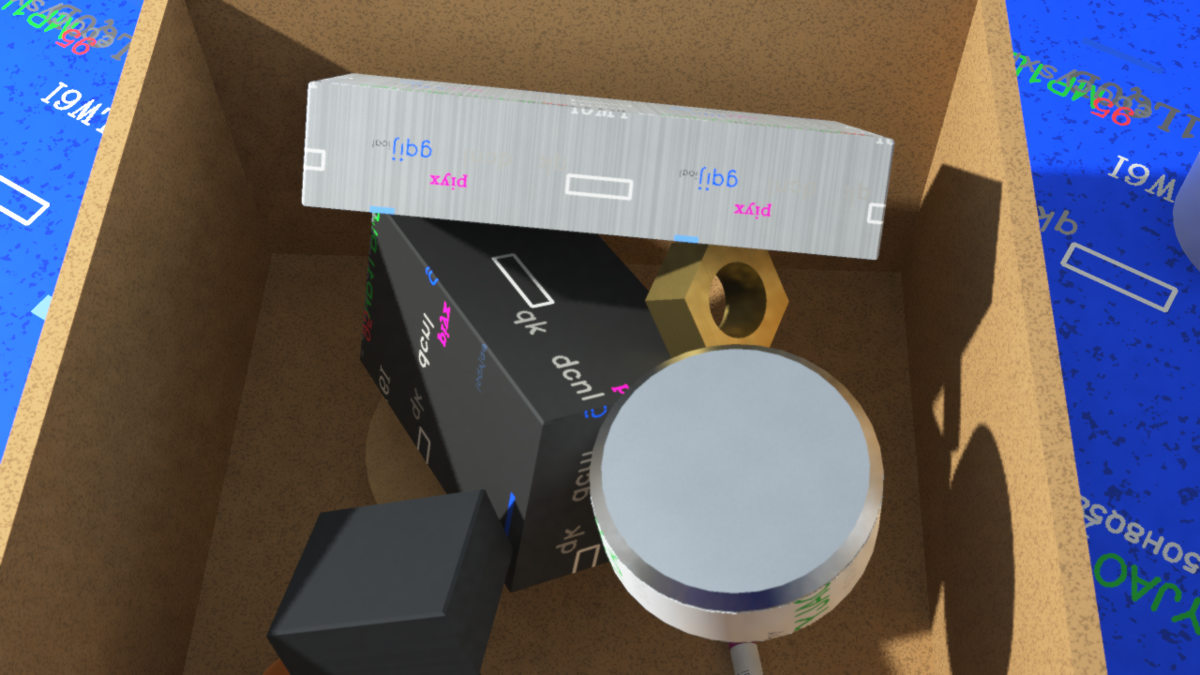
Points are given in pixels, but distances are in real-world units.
Let me check the distance from the point at [241, 0] to the point at [147, 468]. Roughly is fine.
17 cm.

how far away is the box at pixel [594, 165] from the camera in this shot
Roughly is fine.
43 cm.

Looking at this photo, what's the depth of the block at pixel [396, 590]? Roughly is fine.
43 cm.

From the camera's point of view, is the point at [147, 468] more than 83 cm away?
No.

Is the point at [737, 40] farther from the camera than the nut at pixel [690, 292], or is it the other way around?
The point at [737, 40].

How much distance lies between the nut at pixel [690, 292] and the box at pixel [594, 165], point to point? Roughly is fine.
5 cm.

Am I right that the point at [158, 101] is closer to the camera than the point at [1064, 618], or not?
No.

Relative to the camera, is the point at [377, 570] nearer than the point at [241, 0]?
Yes.

